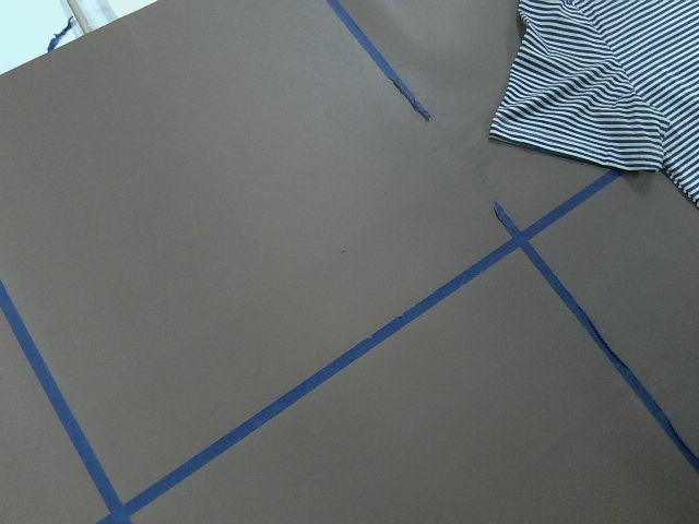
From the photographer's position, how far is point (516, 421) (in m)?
0.425

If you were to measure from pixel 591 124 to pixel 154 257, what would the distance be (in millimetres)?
438

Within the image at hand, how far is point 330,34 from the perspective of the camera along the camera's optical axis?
1.694ft

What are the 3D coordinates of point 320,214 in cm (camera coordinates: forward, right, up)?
(46.2, -2.7, 4.6)

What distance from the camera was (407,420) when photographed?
0.418 metres

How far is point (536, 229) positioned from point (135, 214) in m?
0.365

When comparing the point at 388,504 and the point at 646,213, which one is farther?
the point at 646,213

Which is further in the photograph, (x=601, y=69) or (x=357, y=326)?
(x=601, y=69)

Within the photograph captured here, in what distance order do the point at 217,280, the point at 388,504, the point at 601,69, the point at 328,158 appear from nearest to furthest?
the point at 388,504
the point at 217,280
the point at 328,158
the point at 601,69

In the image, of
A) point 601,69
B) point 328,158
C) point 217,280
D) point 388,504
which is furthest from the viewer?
point 601,69

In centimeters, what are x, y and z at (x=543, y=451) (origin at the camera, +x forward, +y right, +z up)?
(42.0, 16.0, -15.4)

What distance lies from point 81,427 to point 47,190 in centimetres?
20.8

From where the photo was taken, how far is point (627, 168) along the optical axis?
49.4 centimetres

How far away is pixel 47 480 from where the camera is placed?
0.386m

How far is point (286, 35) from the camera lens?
1.680ft

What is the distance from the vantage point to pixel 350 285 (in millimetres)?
446

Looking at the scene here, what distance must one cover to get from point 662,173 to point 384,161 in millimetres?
276

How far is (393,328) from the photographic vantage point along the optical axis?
439 millimetres

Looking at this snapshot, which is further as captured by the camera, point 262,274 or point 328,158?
point 328,158

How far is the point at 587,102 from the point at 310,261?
1.068ft

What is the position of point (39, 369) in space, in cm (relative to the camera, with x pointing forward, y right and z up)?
(40.8, -25.0, -8.4)

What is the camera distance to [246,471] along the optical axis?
1.309ft

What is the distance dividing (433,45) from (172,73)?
0.262m
